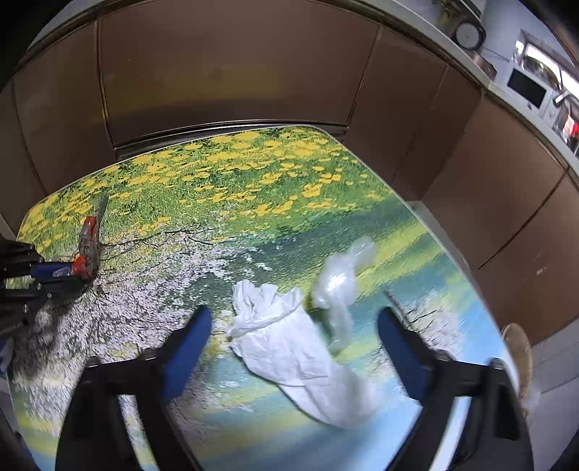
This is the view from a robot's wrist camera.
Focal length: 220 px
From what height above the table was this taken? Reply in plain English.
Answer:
It's 168 mm up.
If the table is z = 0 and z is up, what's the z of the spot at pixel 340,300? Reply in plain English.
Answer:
It's 26 mm up.
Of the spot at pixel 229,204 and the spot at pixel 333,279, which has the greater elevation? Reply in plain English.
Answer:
It's the spot at pixel 333,279.
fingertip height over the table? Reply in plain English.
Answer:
The drop is 44 mm.
